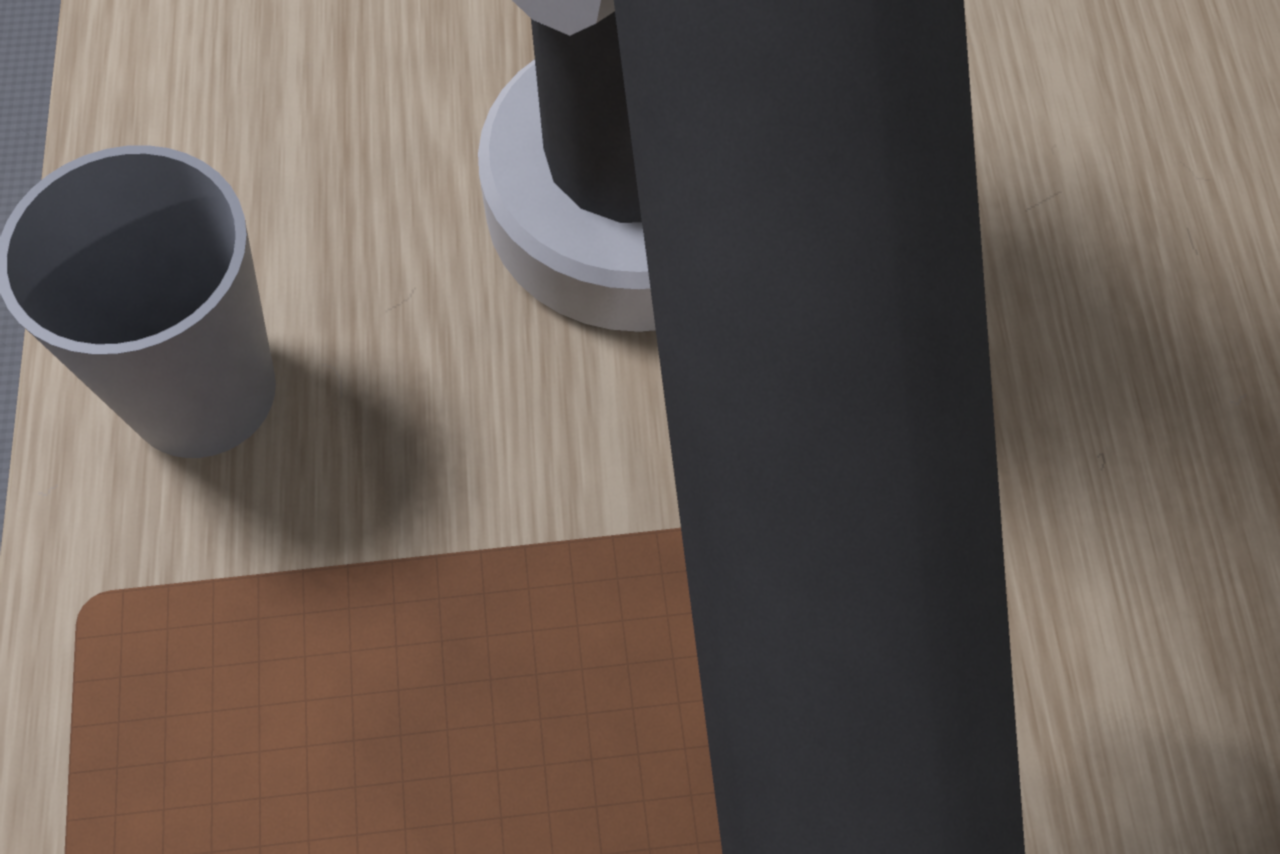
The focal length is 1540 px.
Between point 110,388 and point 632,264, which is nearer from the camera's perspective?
point 110,388

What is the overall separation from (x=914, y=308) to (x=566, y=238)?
244mm

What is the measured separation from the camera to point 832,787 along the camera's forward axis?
0.29m

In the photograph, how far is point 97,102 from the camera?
566mm

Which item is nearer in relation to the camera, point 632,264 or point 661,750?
point 661,750

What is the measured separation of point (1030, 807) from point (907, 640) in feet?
0.64

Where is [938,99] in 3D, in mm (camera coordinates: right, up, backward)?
(51, 56, -263)

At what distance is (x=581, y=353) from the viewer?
1.701 feet

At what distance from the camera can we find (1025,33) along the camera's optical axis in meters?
0.58

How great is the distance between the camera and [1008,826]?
0.30 meters

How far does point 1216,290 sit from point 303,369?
1.026ft

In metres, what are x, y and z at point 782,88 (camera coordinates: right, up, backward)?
(0.024, 0.056, -0.255)

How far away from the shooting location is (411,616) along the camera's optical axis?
0.48 metres

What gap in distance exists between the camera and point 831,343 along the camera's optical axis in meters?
0.27

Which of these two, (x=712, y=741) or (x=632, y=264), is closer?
(x=712, y=741)

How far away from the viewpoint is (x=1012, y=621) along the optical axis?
0.47m

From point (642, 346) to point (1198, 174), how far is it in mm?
211
